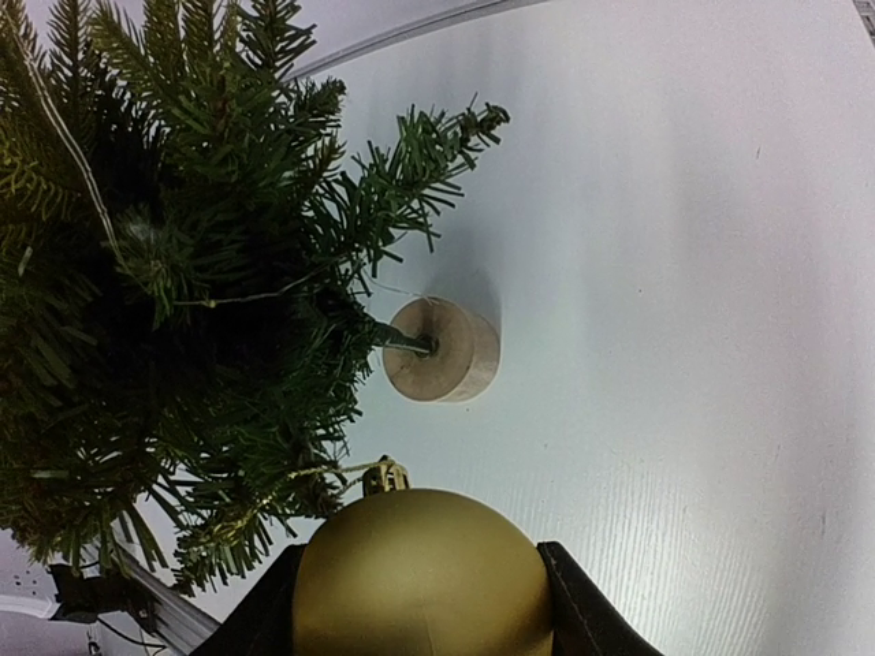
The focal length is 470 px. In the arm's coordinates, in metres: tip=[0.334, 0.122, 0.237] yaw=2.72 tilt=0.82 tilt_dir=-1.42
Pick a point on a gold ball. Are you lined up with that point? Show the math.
Gold ball: pixel (424, 581)
Where the gripper would land if lowered vertically: (424, 567)
Error right in the picture ≈ 0.011 m
Error up in the picture ≈ 0.005 m (measured parallel to the ground, though from here the point appears below the landing spot)
Picture right, in the arm's axes = (cos(yaw), sin(yaw)) = (cos(2.72), sin(2.72)) = (-0.912, 0.409)
Picture up, in the arm's axes = (-sin(yaw), cos(yaw)) = (-0.409, -0.912)
Move = error right · picture right + error up · picture up = 0.011 · (-0.912, 0.409) + 0.005 · (-0.409, -0.912) = (-0.012, 0.000) m
Goal = tip + move = (0.334, 0.122) + (-0.012, 0.000) = (0.322, 0.122) m
Distance to move = √((-0.012)² + 0.000²) = 0.012 m
Lined up (within 0.02 m)? 0.012 < 0.02, so yes
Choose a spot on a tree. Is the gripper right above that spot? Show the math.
Tree: pixel (178, 274)
Where the gripper would land if lowered vertically: (424, 567)
Error right in the picture ≈ -0.033 m
Error up in the picture ≈ 0.061 m
Picture right, in the arm's axes = (cos(yaw), sin(yaw)) = (cos(2.72), sin(2.72)) = (-0.912, 0.409)
Picture up, in the arm's axes = (-sin(yaw), cos(yaw)) = (-0.409, -0.912)
Move = error right · picture right + error up · picture up = -0.033 · (-0.912, 0.409) + 0.061 · (-0.409, -0.912) = (0.005, -0.069) m
Goal = tip + move = (0.334, 0.122) + (0.005, -0.069) = (0.339, 0.053) m
Distance to move = √(0.005² + (-0.069)²) = 0.069 m
Lined up (within 0.02 m)? 0.069 ≥ 0.02, so no
